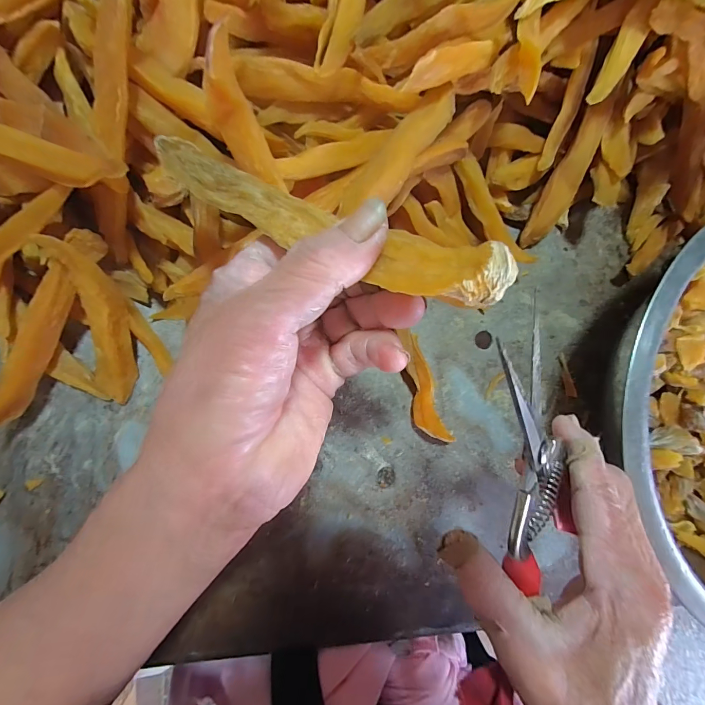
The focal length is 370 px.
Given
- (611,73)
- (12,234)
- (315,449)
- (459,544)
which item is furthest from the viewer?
(611,73)

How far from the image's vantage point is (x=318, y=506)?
261 millimetres

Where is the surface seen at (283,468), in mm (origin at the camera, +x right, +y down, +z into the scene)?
(-25, 42, 131)

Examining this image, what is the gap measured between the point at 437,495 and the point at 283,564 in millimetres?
120

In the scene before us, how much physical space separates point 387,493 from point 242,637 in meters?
0.135

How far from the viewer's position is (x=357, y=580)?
259 millimetres

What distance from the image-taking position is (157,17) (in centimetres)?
19.6

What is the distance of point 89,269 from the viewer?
0.202 m

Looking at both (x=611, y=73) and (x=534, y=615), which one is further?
(x=611, y=73)

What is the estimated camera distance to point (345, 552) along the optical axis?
261 mm

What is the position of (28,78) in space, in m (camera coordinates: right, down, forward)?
(-0.176, -0.149, 0.198)

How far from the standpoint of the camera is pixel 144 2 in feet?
0.644

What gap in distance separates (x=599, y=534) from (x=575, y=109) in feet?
0.912

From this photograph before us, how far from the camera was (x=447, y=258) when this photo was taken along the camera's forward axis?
0.363 ft

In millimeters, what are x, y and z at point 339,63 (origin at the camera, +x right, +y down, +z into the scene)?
(-7, -162, 204)

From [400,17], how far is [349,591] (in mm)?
361

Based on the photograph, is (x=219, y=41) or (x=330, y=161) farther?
(x=330, y=161)

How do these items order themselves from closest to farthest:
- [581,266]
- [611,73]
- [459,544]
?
[459,544]
[611,73]
[581,266]

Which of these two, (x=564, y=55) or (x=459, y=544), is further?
(x=564, y=55)

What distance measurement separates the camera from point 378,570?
26.2cm

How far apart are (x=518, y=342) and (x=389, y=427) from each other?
0.126 m

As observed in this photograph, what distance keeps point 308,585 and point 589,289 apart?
316mm

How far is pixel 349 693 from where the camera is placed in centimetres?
23.5
